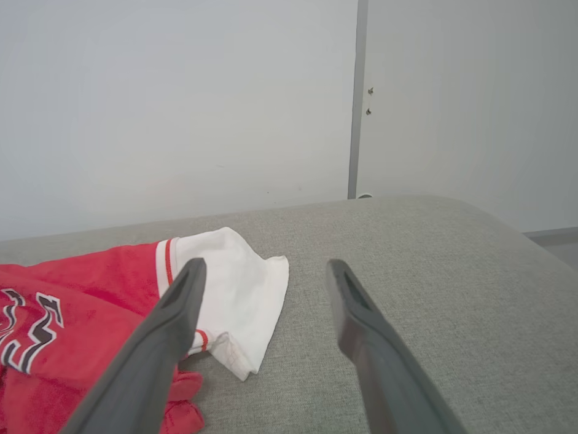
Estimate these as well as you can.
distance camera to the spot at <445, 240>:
0.34 metres
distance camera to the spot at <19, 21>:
0.37 metres
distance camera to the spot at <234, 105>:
0.49 metres
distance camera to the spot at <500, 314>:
0.25 metres
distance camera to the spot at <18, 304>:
0.19 metres
